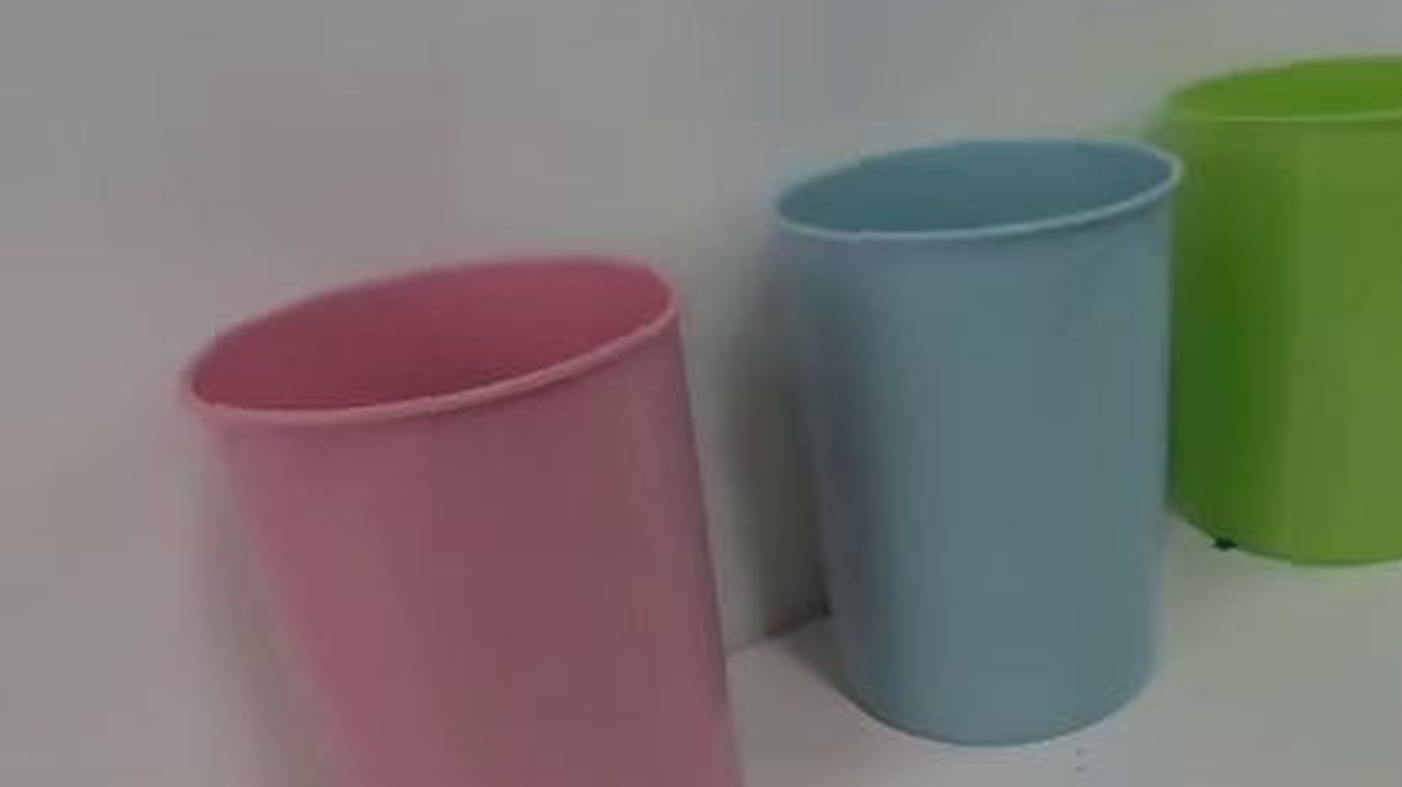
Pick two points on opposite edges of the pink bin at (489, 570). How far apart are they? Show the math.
True size ≈ 14.0 cm
Edge pixels: (290, 652), (710, 595)
Size in the image = sqrt((710 - 290)^2 + (652 - 595)^2) = 424 px
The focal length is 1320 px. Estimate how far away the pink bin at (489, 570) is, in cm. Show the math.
Distance from the camera = focal length * true size / size in the image = 1320 * 14.0 / 424 = 43.6 cm
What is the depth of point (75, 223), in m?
0.452
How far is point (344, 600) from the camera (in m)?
0.404
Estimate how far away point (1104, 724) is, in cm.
57.2
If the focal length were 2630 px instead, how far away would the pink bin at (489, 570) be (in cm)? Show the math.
Distance from the camera = focal length * true size / size in the image = 2630 * 14.0 / 424 = 86.8 cm
